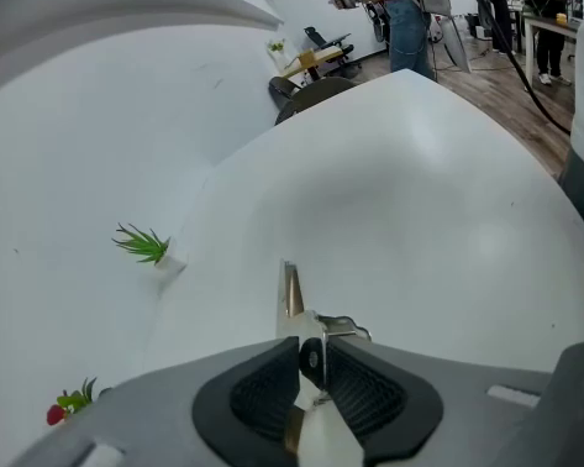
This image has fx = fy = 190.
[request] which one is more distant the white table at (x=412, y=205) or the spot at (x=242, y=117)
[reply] the spot at (x=242, y=117)
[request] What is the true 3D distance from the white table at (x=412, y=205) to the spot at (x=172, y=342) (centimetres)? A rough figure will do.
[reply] 38 centimetres
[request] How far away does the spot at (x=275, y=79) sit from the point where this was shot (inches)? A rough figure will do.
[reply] 47 inches
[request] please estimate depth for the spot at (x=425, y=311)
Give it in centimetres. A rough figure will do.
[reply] 10 centimetres
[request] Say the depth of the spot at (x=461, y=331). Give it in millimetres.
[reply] 84 millimetres
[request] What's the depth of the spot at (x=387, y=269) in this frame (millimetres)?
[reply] 137 millimetres
